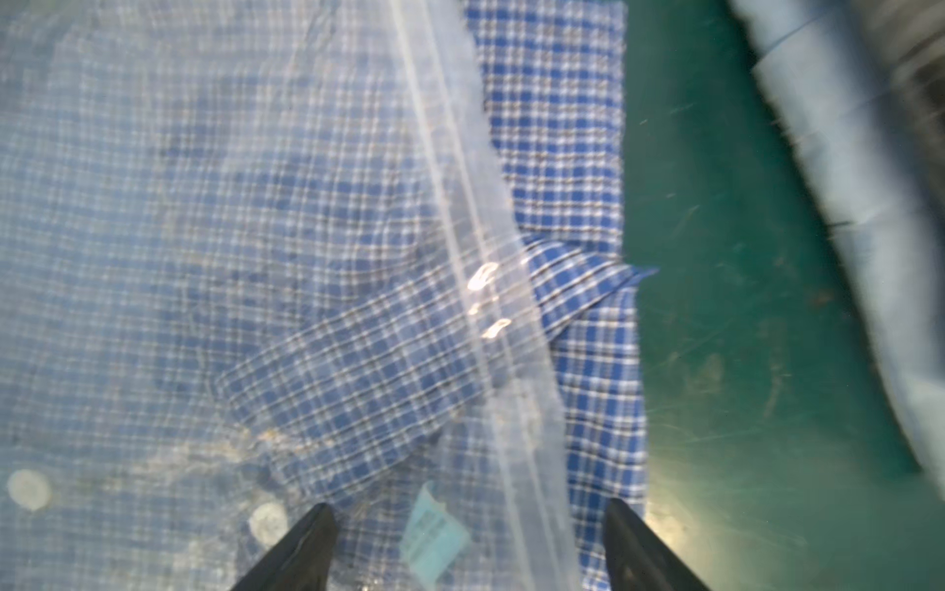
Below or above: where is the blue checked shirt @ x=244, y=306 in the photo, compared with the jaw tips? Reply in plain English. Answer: In the photo, the blue checked shirt @ x=244, y=306 is above the jaw tips.
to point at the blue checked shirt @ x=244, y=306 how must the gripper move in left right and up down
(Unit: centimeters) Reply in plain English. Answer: 7.3 cm left and 3.7 cm up in the end effector's frame.
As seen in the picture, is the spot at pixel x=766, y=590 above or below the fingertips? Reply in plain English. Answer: In the picture, the spot at pixel x=766, y=590 is below the fingertips.
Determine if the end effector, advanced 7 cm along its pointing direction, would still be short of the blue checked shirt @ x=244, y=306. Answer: no
